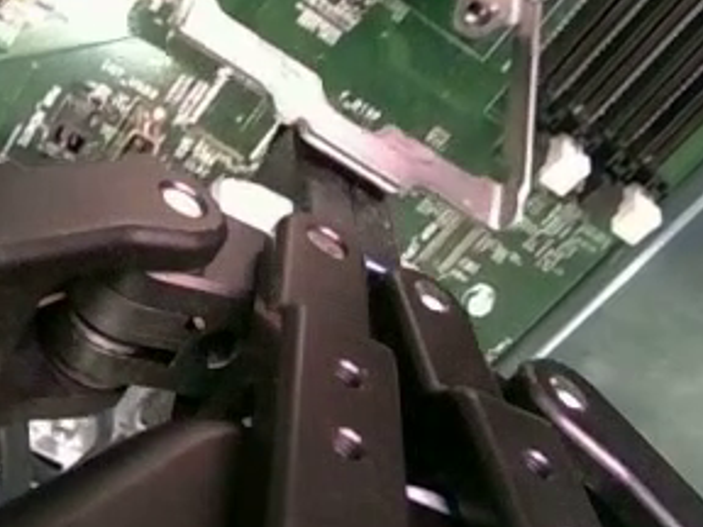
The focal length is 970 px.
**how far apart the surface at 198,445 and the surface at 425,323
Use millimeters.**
Approximately 45mm.

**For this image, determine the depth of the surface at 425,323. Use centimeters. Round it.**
Approximately 12cm.

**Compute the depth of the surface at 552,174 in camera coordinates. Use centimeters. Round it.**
Approximately 20cm.

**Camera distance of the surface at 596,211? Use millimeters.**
Approximately 204mm.

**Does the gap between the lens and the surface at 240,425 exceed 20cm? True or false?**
False.

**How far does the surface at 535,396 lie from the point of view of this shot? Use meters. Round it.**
Approximately 0.12m.

